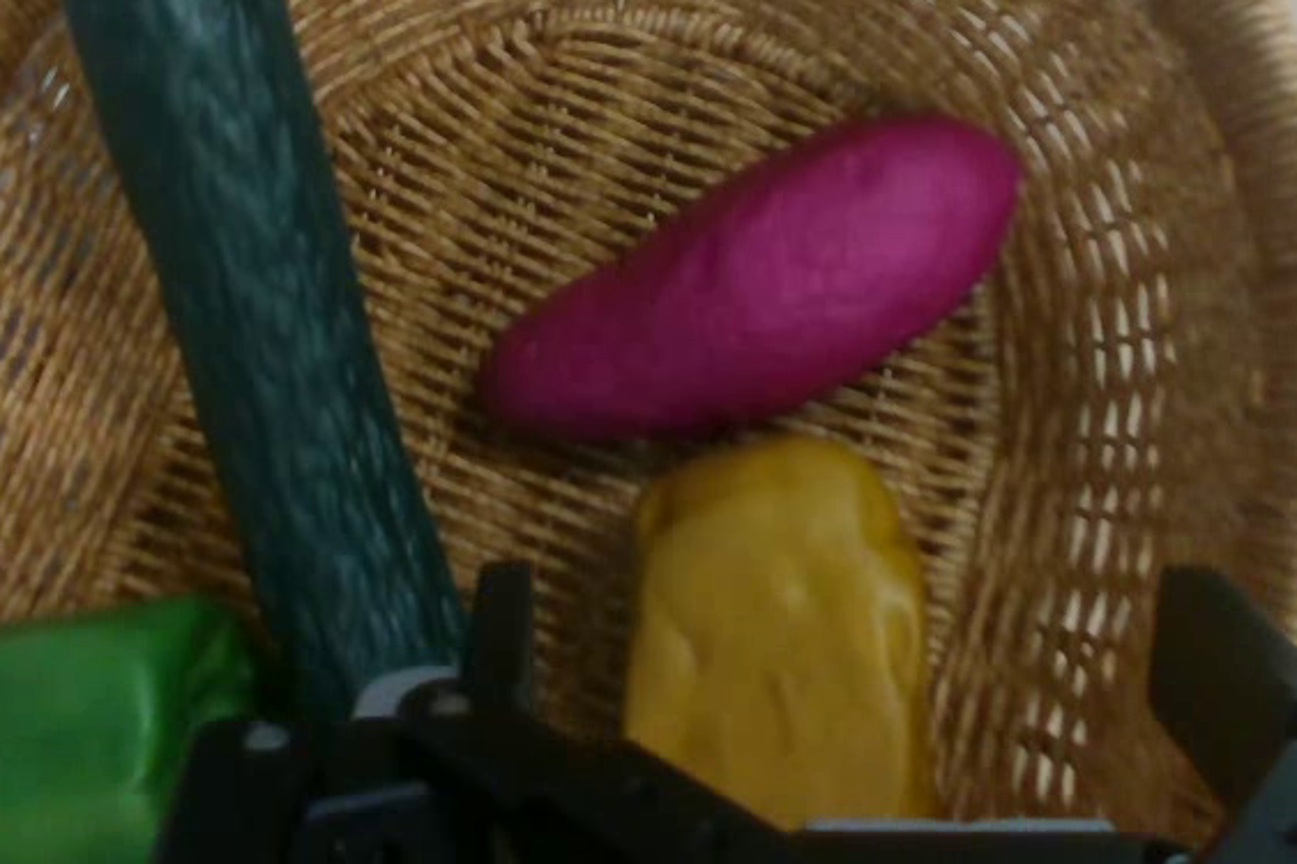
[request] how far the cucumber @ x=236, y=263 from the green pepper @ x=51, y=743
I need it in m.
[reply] About 0.086 m
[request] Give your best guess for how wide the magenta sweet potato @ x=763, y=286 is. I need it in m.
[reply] About 0.045 m
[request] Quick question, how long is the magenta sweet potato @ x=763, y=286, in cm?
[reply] About 10.8 cm
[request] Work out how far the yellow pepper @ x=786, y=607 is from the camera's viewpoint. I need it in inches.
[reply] About 9.4 in
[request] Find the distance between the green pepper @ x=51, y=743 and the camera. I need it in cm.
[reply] About 23.6 cm
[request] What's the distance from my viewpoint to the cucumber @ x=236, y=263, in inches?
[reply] About 9.2 in
